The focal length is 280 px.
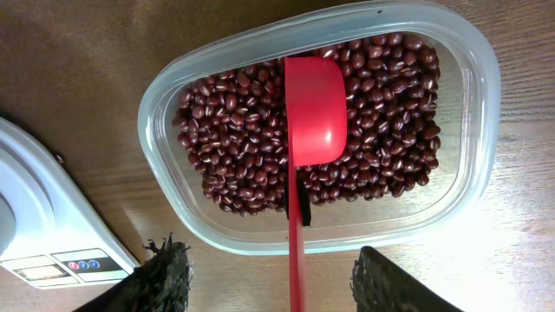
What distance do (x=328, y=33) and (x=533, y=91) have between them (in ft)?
0.510

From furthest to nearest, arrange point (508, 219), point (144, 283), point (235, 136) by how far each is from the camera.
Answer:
1. point (508, 219)
2. point (235, 136)
3. point (144, 283)

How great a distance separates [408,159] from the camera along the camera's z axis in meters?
0.152

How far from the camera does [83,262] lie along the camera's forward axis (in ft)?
0.958

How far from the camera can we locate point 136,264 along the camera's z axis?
300 mm

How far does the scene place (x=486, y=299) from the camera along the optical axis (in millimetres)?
269

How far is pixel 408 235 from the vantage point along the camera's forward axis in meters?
0.147

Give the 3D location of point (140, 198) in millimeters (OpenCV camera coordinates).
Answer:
(-126, 40, 261)

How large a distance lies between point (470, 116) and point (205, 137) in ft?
0.420

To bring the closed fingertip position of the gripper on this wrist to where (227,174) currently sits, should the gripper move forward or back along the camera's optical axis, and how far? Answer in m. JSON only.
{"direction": "forward", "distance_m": 0.070}

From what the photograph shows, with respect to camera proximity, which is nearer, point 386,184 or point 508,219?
point 386,184

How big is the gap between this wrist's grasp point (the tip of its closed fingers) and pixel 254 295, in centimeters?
25.2

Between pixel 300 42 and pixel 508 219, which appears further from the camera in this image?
pixel 508 219

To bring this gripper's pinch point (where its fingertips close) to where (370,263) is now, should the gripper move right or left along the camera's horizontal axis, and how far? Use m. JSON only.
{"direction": "right", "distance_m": 0.028}

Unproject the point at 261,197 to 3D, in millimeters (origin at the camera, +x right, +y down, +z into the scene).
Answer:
(-8, 25, 172)

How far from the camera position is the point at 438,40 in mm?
109

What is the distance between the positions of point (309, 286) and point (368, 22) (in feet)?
0.873

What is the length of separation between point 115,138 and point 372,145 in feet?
0.660

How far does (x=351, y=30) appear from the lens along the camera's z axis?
0.341 feet

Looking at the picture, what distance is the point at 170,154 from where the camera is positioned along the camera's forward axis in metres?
0.149

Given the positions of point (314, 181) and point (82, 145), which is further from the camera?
point (82, 145)

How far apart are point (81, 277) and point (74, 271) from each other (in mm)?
12

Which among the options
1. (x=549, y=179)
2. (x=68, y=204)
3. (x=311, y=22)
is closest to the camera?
(x=311, y=22)

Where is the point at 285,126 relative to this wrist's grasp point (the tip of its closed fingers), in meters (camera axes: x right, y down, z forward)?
(0.006, -0.051, 0.061)

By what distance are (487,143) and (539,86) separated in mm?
99

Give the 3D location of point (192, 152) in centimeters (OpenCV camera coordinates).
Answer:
(-4.7, -0.2, 16.3)

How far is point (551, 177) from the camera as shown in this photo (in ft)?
0.652
